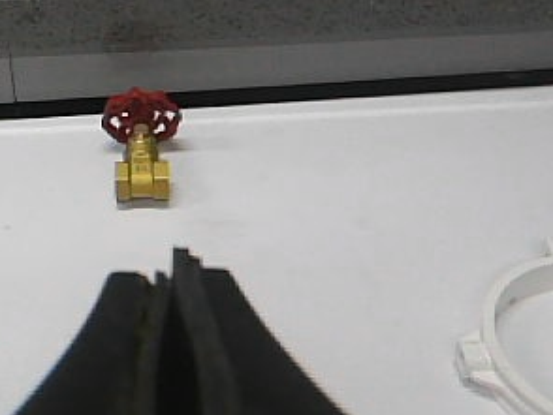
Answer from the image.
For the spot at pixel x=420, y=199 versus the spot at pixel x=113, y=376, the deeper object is the spot at pixel x=420, y=199.
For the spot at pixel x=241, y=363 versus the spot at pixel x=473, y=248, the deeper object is the spot at pixel x=473, y=248.
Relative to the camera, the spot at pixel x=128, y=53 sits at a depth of 0.608 meters.
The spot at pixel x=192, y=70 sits 0.628 meters from the camera.
